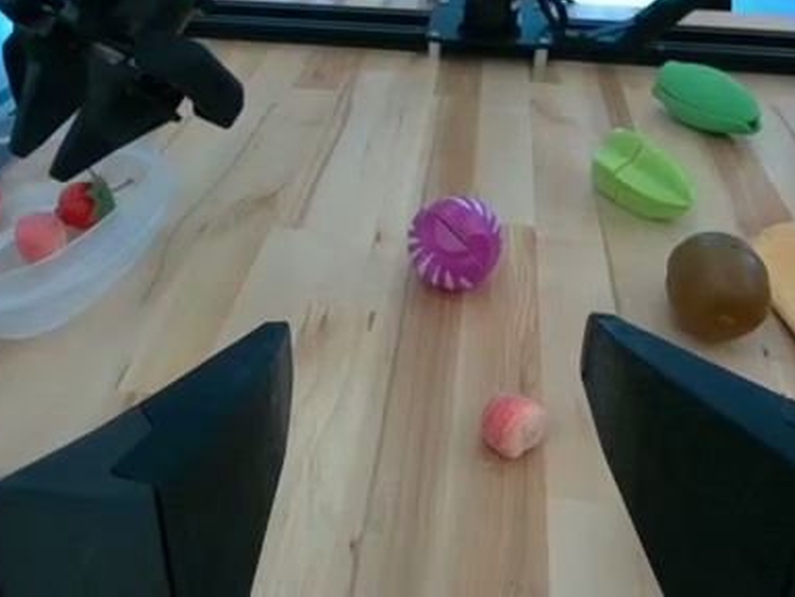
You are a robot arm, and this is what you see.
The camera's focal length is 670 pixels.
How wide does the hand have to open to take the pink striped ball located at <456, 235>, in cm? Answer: Around 5.4 centimetres, I'd say.
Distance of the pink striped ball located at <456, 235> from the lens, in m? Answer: Somewhere near 0.379 metres.
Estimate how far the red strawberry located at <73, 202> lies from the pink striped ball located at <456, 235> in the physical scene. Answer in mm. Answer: Roughly 240 millimetres in a straight line.
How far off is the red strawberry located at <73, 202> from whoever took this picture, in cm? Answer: It's roughly 42.0 centimetres from the lens.
